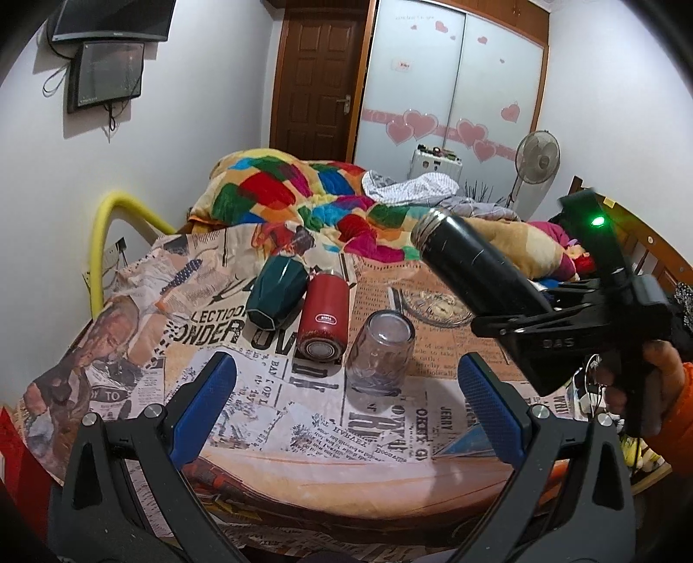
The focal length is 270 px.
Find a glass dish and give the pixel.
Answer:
(438, 307)

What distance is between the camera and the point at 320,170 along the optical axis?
3.373ft

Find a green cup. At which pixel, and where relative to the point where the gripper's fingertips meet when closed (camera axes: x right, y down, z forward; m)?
(277, 290), offset (-0.088, -0.021, 0.200)

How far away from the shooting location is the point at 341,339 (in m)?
0.291

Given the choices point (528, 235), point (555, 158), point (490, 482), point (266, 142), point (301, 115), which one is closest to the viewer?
point (490, 482)

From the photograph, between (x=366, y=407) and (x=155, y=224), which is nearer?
(x=366, y=407)

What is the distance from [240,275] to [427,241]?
1.558 ft

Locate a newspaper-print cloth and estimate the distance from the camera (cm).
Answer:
(269, 415), 25.2 cm

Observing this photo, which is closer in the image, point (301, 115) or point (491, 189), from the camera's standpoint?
point (491, 189)

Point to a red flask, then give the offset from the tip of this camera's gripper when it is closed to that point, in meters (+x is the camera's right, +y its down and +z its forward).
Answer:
(322, 320), offset (-0.026, 0.011, 0.164)

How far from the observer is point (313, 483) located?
7.86 inches

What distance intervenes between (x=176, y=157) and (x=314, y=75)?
1.713 meters

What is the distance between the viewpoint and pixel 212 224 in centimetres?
75.9

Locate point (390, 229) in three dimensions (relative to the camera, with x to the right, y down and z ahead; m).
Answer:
(0.136, -0.157, 0.823)

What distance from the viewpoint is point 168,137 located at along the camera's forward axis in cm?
111.0

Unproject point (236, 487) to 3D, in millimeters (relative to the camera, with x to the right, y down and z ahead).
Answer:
(-107, 202, 183)

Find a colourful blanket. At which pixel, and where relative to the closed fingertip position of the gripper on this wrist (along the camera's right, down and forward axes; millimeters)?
(302, 190), offset (-147, -333, 723)

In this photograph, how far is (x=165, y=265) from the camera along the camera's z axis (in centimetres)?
52.7

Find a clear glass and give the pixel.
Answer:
(381, 351)

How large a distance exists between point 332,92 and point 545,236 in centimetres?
243.8

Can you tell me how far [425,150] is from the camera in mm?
1726

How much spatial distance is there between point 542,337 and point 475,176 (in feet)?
7.488

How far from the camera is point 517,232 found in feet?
2.239
